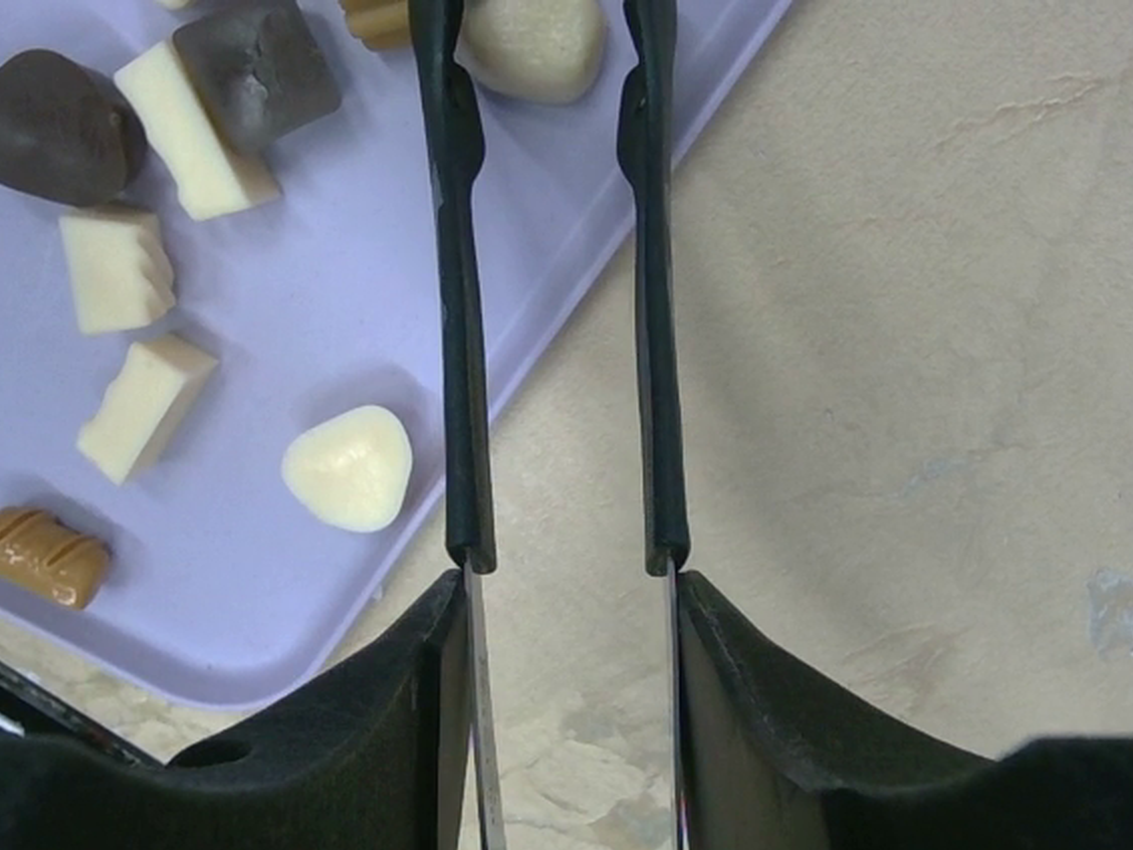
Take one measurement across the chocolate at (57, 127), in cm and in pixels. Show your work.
True span ~ 3.0 cm
Endpoints: (26, 191), (87, 69)
Apparent span = sqrt((87 - 26)**2 + (191 - 69)**2) = 136 px
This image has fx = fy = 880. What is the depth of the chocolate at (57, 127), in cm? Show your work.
Depth = focal length * true span / apparent span = 880 * 3.0 / 136 = 19.4 cm
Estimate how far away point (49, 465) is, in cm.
23.5
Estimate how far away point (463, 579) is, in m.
0.13
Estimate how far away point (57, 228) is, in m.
0.21
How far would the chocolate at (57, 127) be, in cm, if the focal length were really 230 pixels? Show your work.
Depth = focal length * true span / apparent span = 230 * 3.0 / 136 = 5.1 cm
